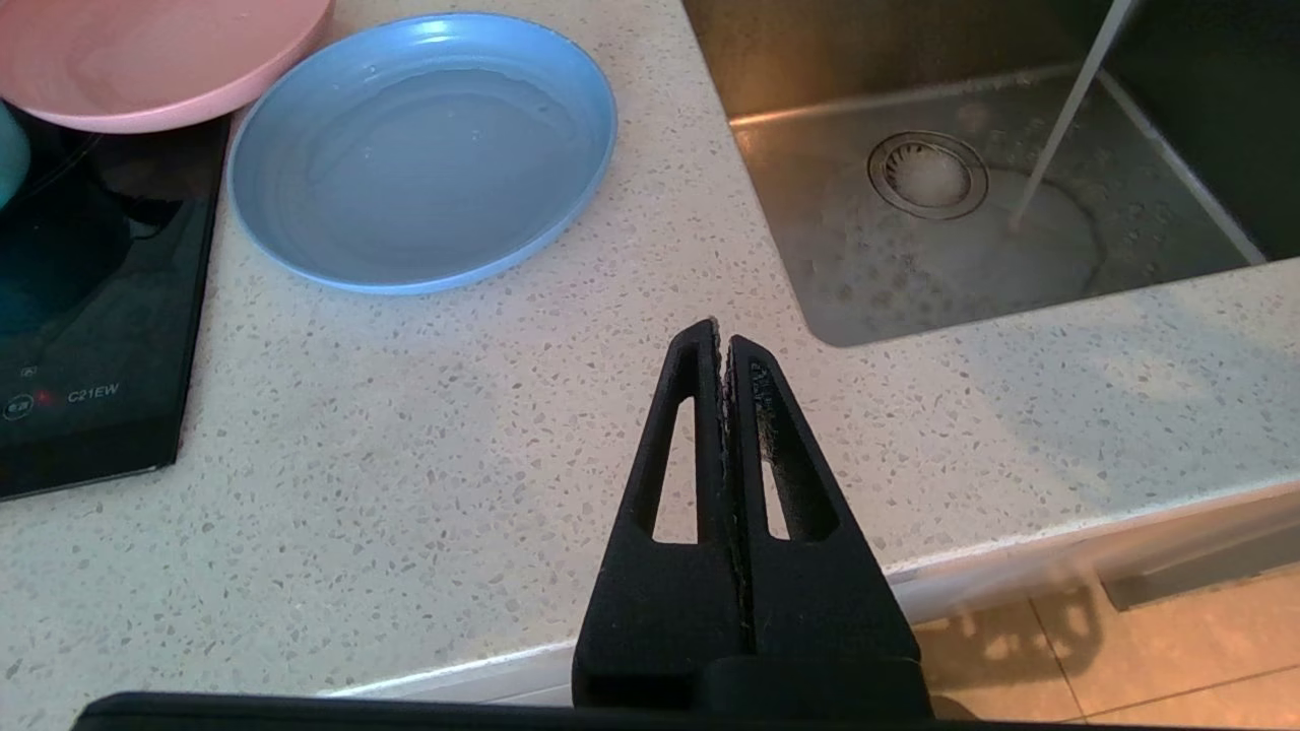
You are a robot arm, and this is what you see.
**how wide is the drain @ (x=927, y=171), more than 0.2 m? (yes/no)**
no

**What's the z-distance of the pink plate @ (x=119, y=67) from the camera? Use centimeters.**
around 40.4 cm

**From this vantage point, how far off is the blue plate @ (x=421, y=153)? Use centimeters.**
around 37.7 cm

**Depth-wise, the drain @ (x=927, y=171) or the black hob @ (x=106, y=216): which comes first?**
the black hob

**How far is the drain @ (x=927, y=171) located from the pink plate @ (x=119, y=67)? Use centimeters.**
around 62.8 cm

